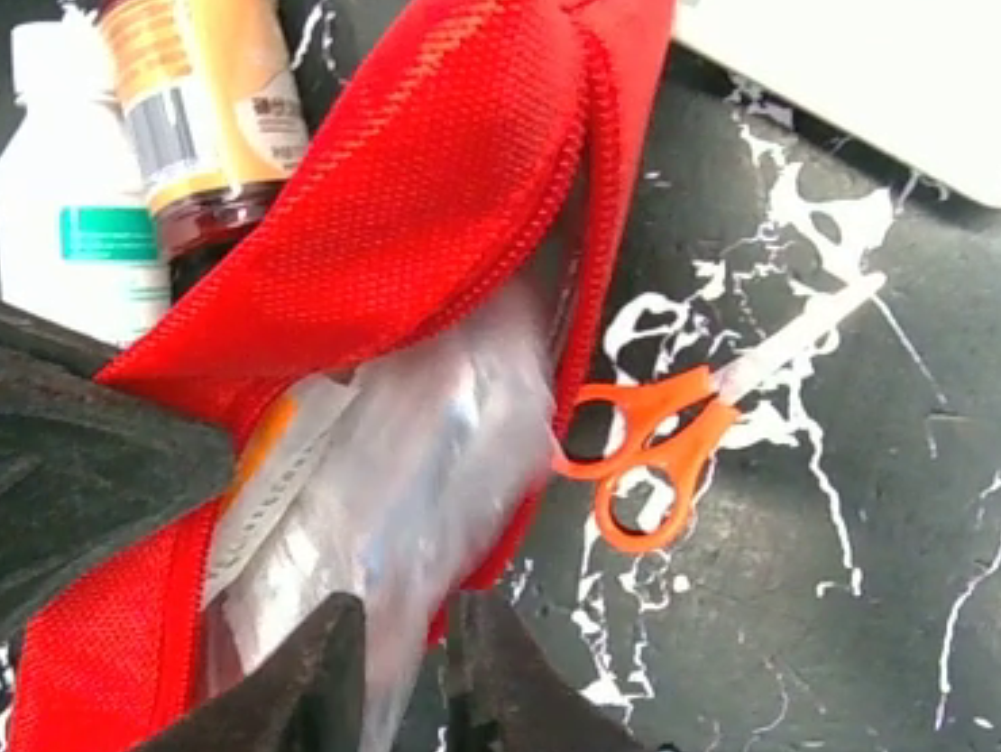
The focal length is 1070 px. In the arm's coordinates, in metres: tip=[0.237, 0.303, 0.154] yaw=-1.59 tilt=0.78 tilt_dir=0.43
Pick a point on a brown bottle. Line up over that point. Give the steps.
Brown bottle: pixel (185, 9)
Where the gripper would land: (490, 554)
Error right in the picture ~ -0.098 m
Error up in the picture ~ 0.107 m
Picture right, in the arm's axes = (cos(yaw), sin(yaw)) = (cos(-1.59), sin(-1.59)) = (-0.019, -1.000)
Picture up, in the arm's axes = (-sin(yaw), cos(yaw)) = (1.000, -0.019)
Move = error right * picture right + error up * picture up = -0.098 * (-0.019, -1.000) + 0.107 * (1.000, -0.019) = (0.109, 0.096) m
Goal = tip + move = (0.237, 0.303) + (0.109, 0.096) = (0.346, 0.399) m
Length of the move = sqrt(0.109**2 + 0.096**2) = 0.145 m
Lined up already (within 0.02 m)? 0.145 >= 0.02, so no
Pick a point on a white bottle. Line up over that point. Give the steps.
White bottle: pixel (77, 252)
Where the gripper would land: (490, 554)
Error right in the picture ~ -0.133 m
Error up in the picture ~ 0.051 m
Picture right, in the arm's axes = (cos(yaw), sin(yaw)) = (cos(-1.59), sin(-1.59)) = (-0.019, -1.000)
Picture up, in the arm's axes = (-sin(yaw), cos(yaw)) = (1.000, -0.019)
Move = error right * picture right + error up * picture up = -0.133 * (-0.019, -1.000) + 0.051 * (1.000, -0.019) = (0.054, 0.132) m
Goal = tip + move = (0.237, 0.303) + (0.054, 0.132) = (0.291, 0.435) m
Length of the move = sqrt(0.054**2 + 0.132**2) = 0.143 m
Lined up already (within 0.02 m)? 0.143 >= 0.02, so no
